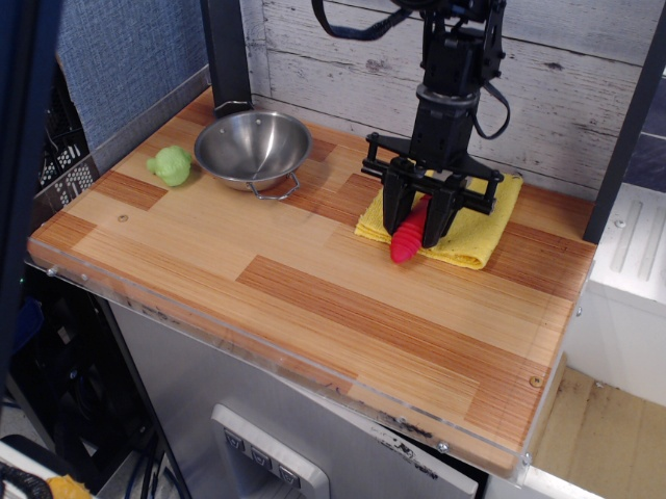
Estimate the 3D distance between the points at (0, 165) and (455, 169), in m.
0.323
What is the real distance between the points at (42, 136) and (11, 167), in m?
0.011
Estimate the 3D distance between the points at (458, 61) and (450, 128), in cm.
4.3
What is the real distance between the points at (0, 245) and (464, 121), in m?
0.333
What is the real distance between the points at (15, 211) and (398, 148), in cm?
31.9
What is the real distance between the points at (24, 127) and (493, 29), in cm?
30.8
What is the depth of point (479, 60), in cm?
40.0
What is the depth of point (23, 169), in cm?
15.4
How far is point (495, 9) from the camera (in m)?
0.373
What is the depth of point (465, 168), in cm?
42.6
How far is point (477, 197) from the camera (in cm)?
43.3
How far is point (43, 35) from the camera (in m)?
0.145
